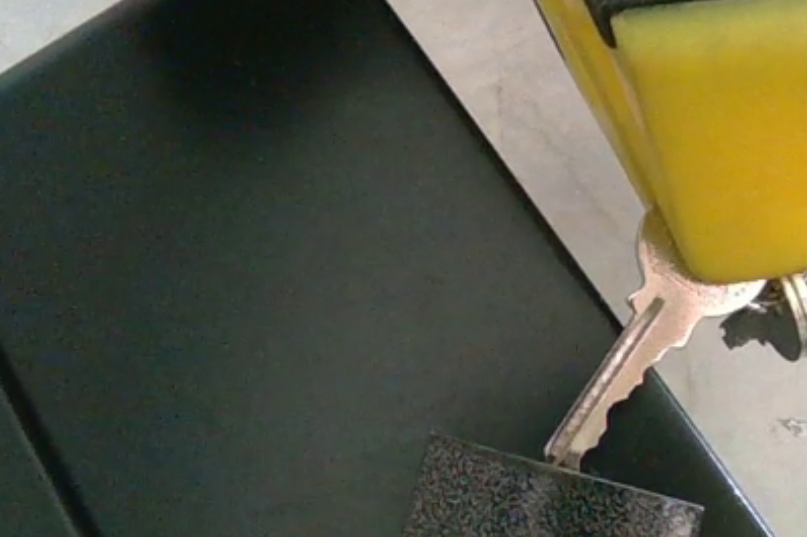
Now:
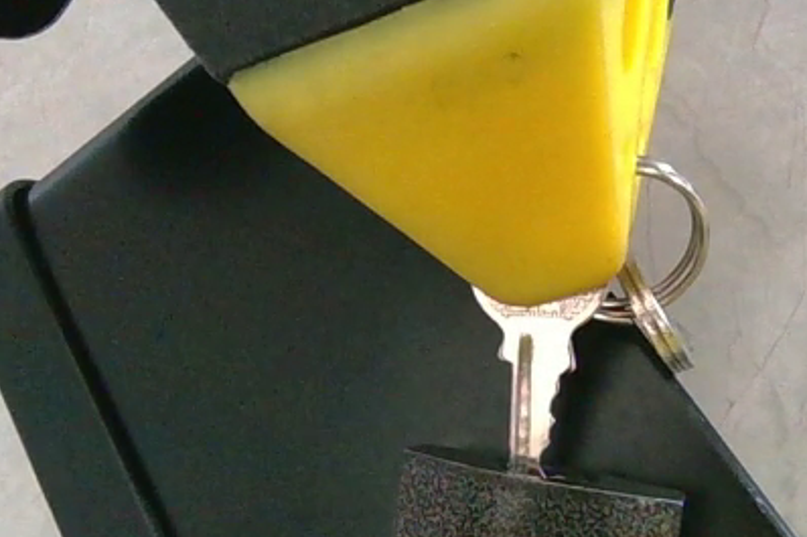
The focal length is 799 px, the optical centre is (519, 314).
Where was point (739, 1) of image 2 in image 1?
hidden
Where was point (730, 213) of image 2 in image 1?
[606, 237]
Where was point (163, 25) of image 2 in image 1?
out of view
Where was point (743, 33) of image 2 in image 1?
hidden
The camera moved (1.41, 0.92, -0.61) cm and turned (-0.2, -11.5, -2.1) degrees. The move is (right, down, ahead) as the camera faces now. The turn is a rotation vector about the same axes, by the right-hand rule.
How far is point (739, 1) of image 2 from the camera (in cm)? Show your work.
Match in image 1: hidden, so can't triangulate
Depth by eye ≈ 28.8 cm
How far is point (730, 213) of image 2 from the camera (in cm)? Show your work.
Match in image 1: (606, 237)
Lens distortion: small
Corrected for the turn = (606, 237) rotated by (0.2, 11.5, 2.1) degrees = (777, 237)
Parallax in x = 777 − 730 = 47 px
Pixels from centre = 777 − 519 = 258 px
Depth = (focal length × move right − pixels from centre × move ahead) / parallax = (799 × 1.41 − 258 × (-0.61)) / 47 = (1126.59 − (-157.38)) / 47 = 1283.97 / 47 = 27.3 cm
